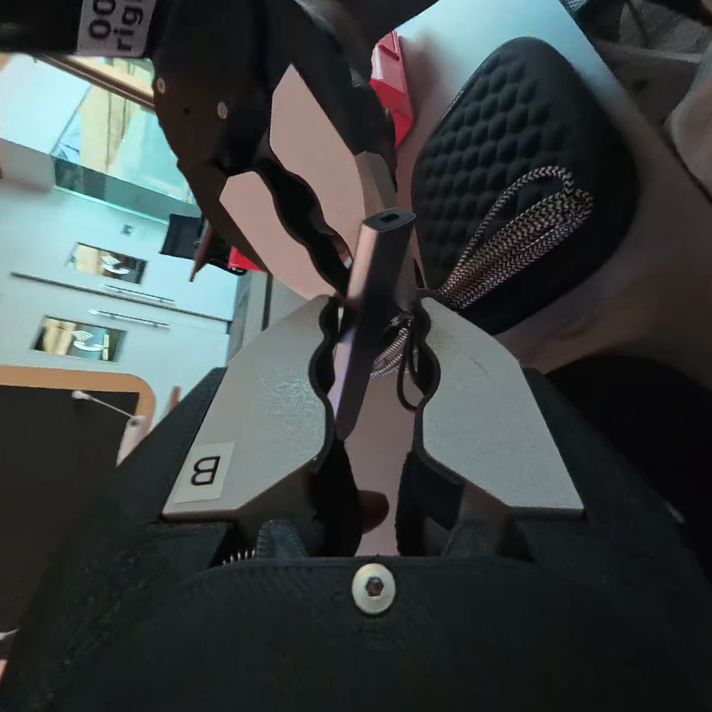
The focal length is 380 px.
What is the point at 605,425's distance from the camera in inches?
5.18

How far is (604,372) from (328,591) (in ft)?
0.44

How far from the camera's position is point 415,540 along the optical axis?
9.20 inches

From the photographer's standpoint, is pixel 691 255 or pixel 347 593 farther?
pixel 691 255

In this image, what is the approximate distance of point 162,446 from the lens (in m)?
0.08

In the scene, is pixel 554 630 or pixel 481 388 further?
pixel 481 388

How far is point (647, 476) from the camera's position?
4.63 inches

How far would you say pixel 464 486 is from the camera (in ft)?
0.22

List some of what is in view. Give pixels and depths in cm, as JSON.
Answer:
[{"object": "black quilted pouch", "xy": [512, 153], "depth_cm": 19.4}, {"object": "hub", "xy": [378, 265], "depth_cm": 10.8}]

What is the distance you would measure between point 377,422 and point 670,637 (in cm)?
25.4

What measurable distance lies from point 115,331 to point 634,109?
17.824 feet

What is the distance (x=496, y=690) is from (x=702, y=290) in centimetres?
14.9

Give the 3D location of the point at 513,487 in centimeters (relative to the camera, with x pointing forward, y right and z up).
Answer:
(6.6, 2.8, -2.3)

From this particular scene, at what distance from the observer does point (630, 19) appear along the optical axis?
2.058 ft

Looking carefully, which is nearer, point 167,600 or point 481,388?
point 167,600

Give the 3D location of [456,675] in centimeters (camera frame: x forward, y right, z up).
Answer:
(4.4, 1.2, -3.5)

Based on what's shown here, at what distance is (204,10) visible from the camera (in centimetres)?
13.3

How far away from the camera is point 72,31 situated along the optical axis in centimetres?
12.5
